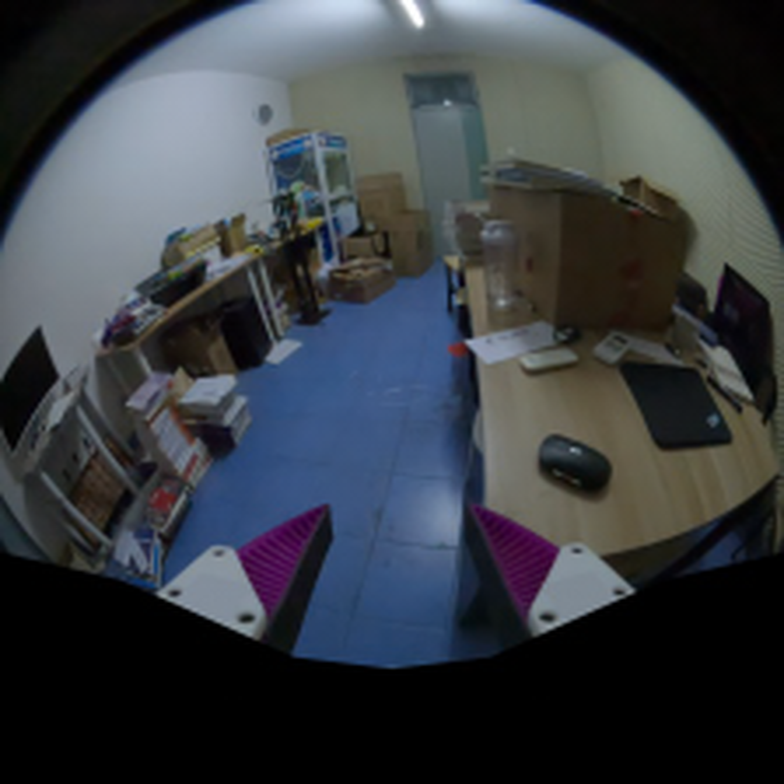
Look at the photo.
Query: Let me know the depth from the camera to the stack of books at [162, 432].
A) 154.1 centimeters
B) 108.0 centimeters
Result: B
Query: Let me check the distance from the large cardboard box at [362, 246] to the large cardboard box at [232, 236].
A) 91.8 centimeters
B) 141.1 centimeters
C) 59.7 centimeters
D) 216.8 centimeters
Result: B
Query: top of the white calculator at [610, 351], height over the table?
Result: 1.8 centimeters
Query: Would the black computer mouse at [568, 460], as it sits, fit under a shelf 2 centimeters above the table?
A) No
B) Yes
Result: A
